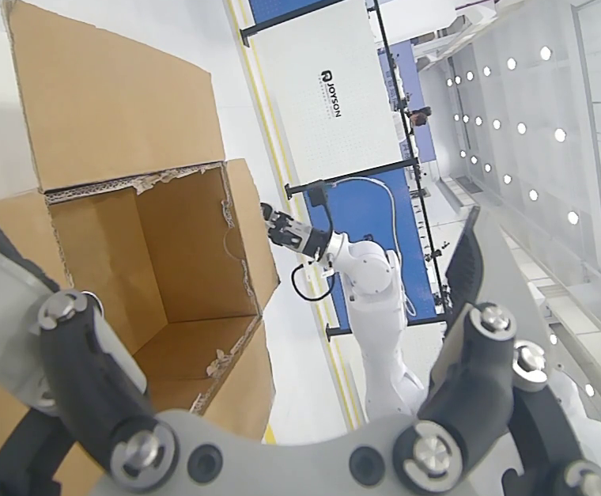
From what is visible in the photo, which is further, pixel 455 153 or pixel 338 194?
pixel 455 153

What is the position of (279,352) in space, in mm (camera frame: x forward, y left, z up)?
(2673, 144, -702)

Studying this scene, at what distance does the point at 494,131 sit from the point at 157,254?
25.108 feet

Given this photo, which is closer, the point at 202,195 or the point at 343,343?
the point at 202,195

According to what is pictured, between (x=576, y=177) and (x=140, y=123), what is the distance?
697.4cm

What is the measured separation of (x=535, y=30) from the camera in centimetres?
547.6

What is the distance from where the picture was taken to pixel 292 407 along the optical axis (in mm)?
2718

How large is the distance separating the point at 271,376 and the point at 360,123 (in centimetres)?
273.0

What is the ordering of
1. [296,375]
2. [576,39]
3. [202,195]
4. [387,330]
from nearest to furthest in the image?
[202,195] → [387,330] → [296,375] → [576,39]

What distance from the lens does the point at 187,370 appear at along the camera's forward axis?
0.44 meters

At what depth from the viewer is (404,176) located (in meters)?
3.10

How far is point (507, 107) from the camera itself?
662.6 centimetres

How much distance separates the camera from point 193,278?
563 mm

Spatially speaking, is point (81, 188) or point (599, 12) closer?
point (81, 188)

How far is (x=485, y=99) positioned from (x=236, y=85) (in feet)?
19.14

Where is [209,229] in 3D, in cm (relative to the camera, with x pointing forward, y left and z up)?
(53.6, 12.8, 2.6)

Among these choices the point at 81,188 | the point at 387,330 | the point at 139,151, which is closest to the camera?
the point at 81,188

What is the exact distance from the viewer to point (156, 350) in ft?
1.67

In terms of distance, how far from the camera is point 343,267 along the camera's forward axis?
2.339 ft

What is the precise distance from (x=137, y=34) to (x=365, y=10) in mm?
1817

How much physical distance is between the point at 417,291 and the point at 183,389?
329.7 cm

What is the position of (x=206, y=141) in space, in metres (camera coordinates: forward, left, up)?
(0.440, 0.113, 0.127)

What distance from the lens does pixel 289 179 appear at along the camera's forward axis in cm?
331.3
